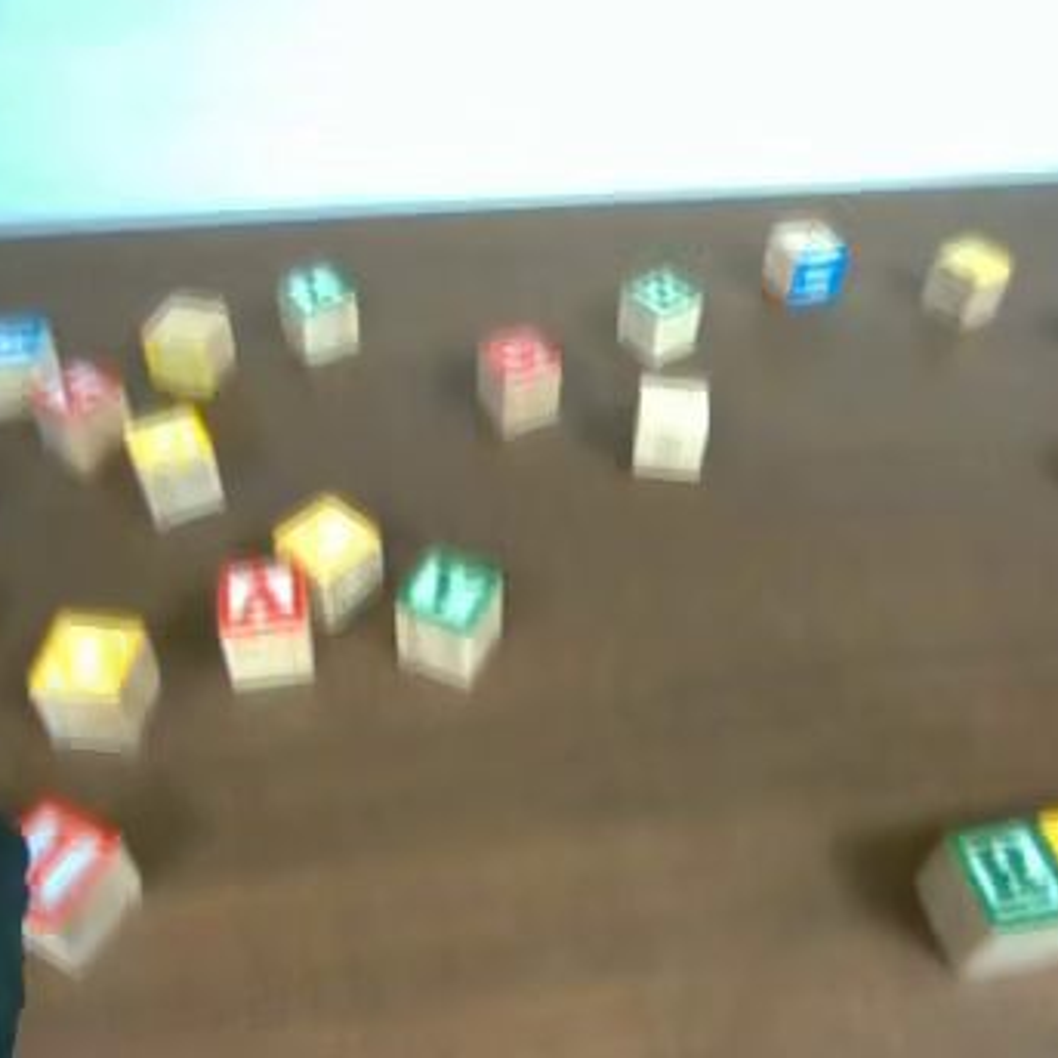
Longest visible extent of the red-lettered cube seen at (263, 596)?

The physical length of the red-lettered cube seen at (263, 596) comes to roughly 4.6 cm.

